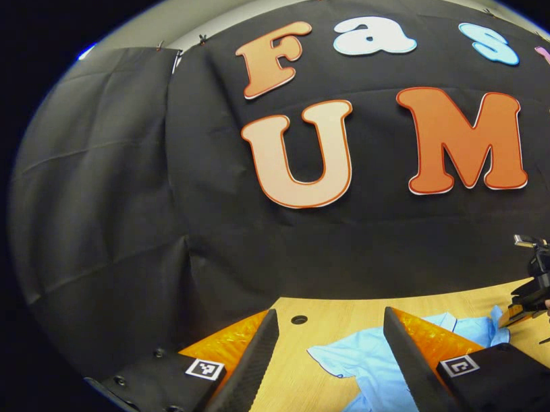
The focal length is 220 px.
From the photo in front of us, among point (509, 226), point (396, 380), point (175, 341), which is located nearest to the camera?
point (396, 380)

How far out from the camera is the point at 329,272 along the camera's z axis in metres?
0.713

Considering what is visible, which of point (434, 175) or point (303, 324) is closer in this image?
point (434, 175)

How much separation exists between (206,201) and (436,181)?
2.473 feet

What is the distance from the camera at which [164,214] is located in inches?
30.16

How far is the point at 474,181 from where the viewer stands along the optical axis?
381 millimetres

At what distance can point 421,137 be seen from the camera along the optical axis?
437mm

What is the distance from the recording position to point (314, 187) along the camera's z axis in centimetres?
62.2

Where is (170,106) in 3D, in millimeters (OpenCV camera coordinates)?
(-494, -495, 780)

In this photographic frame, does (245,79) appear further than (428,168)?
Yes

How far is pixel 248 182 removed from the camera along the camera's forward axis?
2.467 feet

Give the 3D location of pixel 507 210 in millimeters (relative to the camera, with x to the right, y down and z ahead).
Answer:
(628, -4, 334)

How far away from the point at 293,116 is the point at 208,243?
0.593 m

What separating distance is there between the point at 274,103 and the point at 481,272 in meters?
0.927

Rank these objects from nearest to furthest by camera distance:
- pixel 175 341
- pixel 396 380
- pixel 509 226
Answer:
1. pixel 396 380
2. pixel 509 226
3. pixel 175 341

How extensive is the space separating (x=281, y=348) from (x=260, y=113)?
80.3 cm

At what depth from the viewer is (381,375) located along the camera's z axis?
0.262 m

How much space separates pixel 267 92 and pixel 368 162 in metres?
0.423

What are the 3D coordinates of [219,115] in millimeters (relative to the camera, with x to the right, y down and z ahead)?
(-225, -378, 729)

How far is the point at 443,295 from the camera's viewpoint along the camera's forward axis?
1.579 ft

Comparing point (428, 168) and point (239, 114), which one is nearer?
point (428, 168)

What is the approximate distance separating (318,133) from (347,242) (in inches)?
15.30

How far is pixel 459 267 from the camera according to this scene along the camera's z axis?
1.516ft
